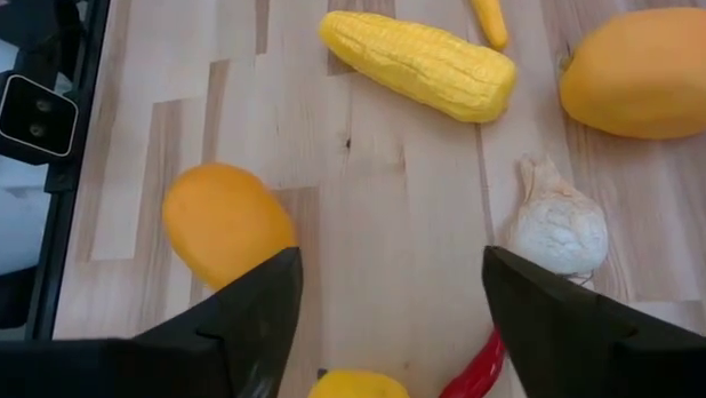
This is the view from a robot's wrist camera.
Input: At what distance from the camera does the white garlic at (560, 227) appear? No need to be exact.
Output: Relative to the camera, the white garlic at (560, 227) sits at a depth of 15 cm.
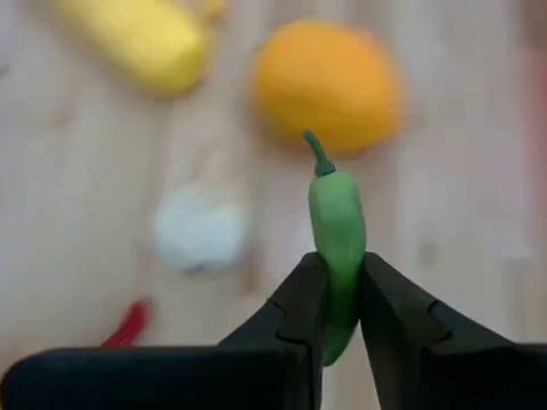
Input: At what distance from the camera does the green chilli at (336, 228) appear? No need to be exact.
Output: Relative to the camera, the green chilli at (336, 228) sits at a depth of 10 cm.
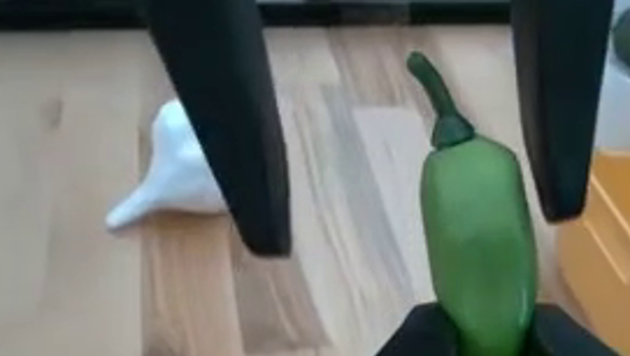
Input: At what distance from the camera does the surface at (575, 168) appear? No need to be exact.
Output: Relative to the camera, the surface at (575, 168) sits at a depth of 10 cm.
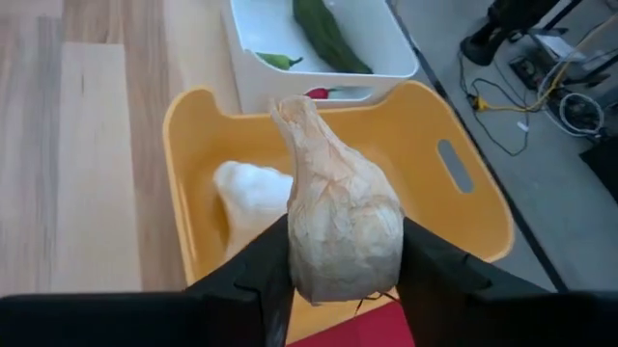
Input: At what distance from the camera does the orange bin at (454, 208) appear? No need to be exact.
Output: Relative to the camera, the orange bin at (454, 208) sits at a depth of 24 cm.
